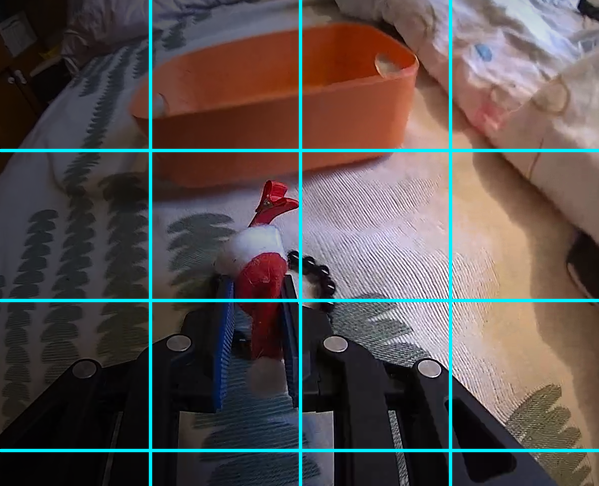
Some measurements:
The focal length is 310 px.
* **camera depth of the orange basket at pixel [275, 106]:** 15.6 cm
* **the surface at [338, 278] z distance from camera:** 16.5 cm
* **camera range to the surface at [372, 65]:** 23.9 cm
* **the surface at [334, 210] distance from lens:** 19.9 cm
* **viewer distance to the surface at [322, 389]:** 6.8 cm
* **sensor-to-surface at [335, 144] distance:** 19.1 cm
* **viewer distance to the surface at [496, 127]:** 18.4 cm
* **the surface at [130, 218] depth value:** 21.9 cm
